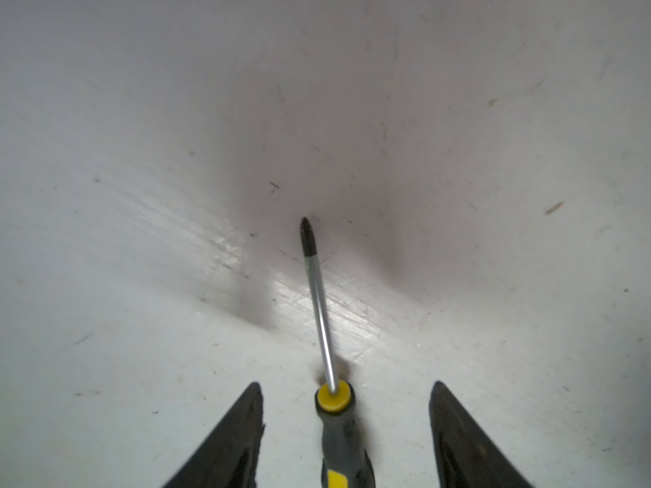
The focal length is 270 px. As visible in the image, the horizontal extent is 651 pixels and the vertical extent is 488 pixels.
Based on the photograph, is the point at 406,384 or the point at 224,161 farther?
the point at 406,384

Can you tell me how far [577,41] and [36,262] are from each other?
18.9 cm

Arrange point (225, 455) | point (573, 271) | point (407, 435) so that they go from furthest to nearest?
point (407, 435) → point (573, 271) → point (225, 455)

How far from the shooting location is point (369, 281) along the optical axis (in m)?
0.11

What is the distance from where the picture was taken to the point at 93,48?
0.249 feet

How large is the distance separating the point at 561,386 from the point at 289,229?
0.553 feet

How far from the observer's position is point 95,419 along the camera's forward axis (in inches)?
4.86

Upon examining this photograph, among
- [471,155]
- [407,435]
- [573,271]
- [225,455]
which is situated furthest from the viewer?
[407,435]

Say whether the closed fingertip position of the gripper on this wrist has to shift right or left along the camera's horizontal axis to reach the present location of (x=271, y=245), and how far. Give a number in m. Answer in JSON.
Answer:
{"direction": "left", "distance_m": 0.026}

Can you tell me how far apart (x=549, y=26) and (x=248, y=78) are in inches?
3.73

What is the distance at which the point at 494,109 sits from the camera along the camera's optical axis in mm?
88

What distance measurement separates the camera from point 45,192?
88 millimetres

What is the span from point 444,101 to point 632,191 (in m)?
0.09

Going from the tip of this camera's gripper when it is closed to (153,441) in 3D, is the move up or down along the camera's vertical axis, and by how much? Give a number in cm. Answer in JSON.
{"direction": "down", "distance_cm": 3.5}

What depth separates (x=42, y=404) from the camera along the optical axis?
0.388 ft

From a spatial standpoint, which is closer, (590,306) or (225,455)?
(225,455)

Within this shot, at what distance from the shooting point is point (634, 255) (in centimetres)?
11.5

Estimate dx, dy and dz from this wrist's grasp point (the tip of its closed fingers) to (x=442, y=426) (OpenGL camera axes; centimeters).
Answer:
(2.9, -0.4, 1.3)

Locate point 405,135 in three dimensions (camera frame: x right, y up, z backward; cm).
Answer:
(2.7, 3.4, -9.0)

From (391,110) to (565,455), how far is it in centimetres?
23.2

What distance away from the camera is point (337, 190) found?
3.75 inches

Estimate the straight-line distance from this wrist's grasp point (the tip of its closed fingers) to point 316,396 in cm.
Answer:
3.4

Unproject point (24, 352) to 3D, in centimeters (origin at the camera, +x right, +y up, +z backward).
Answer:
(-10.9, -3.7, -10.9)

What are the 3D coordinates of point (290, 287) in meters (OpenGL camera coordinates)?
(-0.013, -0.016, -0.109)

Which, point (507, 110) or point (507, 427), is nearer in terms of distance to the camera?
point (507, 110)

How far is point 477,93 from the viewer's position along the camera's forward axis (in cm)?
8.6

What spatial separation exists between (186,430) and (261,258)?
3.52 inches
